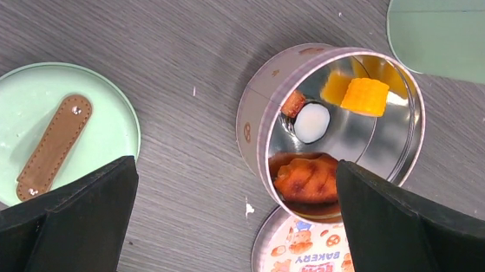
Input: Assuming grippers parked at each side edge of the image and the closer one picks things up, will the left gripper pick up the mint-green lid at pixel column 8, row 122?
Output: Yes.
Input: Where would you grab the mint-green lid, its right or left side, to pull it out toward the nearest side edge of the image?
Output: Left.
